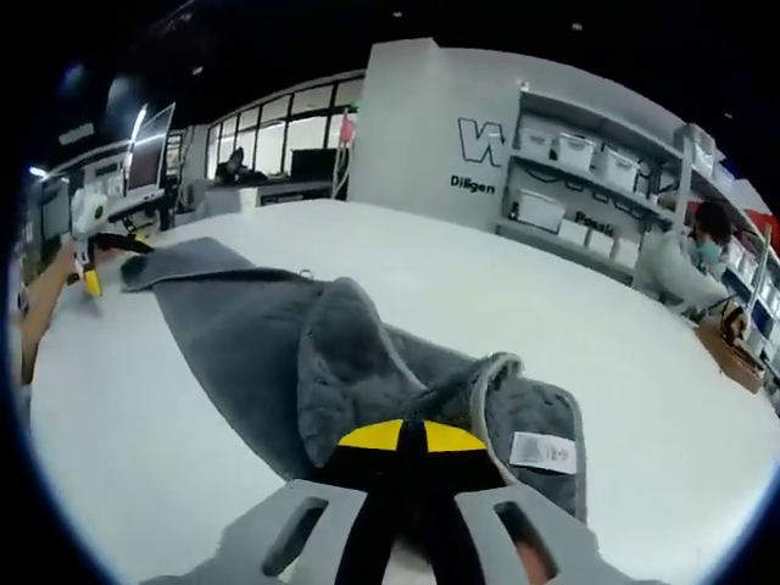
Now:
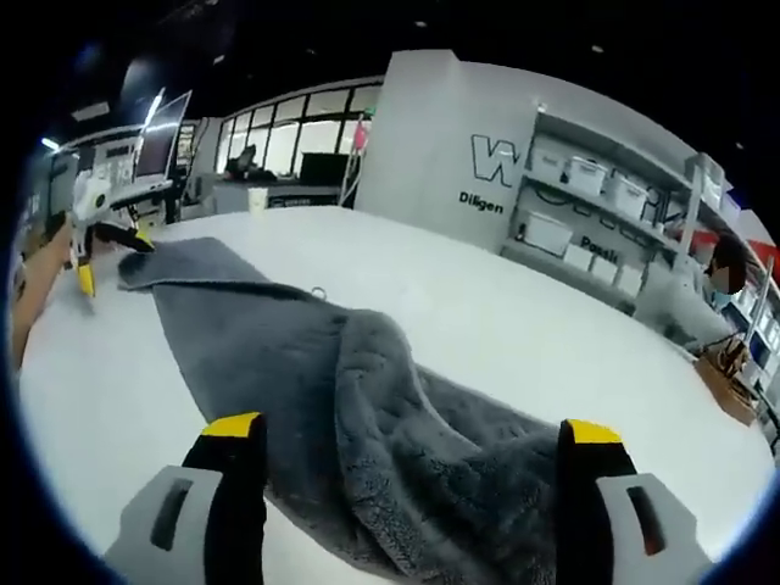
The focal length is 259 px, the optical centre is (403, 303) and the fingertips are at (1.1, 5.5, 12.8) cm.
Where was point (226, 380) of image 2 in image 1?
[216, 352]
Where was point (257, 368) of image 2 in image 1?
[243, 340]
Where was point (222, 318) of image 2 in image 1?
[215, 303]
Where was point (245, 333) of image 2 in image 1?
[235, 312]
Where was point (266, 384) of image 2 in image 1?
[249, 351]
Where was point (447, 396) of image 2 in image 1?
[422, 354]
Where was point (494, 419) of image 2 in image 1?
[459, 369]
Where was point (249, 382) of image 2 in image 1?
[235, 351]
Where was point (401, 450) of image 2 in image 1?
[360, 395]
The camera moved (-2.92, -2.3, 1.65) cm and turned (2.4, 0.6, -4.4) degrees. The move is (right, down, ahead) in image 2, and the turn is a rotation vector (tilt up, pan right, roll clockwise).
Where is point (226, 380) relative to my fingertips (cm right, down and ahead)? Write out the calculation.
Match in image 1: (216, 352)
Lens distortion: too large to triangulate
Depth ≈ 15.9 cm
Right of the camera ≈ -13.7 cm
Down from the camera ≈ 6.0 cm
Offset = (right, down, depth) − fingertips = (-13.7, 6.0, 15.9) − (1.1, 5.5, 12.8) = (-14.8, 0.5, 3.1) cm
Between the fingers? no
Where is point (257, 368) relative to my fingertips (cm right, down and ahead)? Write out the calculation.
Match in image 1: (243, 340)
Lens distortion: too large to triangulate
Depth ≈ 18.2 cm
Right of the camera ≈ -11.9 cm
Down from the camera ≈ 5.3 cm
Offset = (right, down, depth) − fingertips = (-11.9, 5.3, 18.2) − (1.1, 5.5, 12.8) = (-13.0, -0.2, 5.4) cm
Between the fingers? no
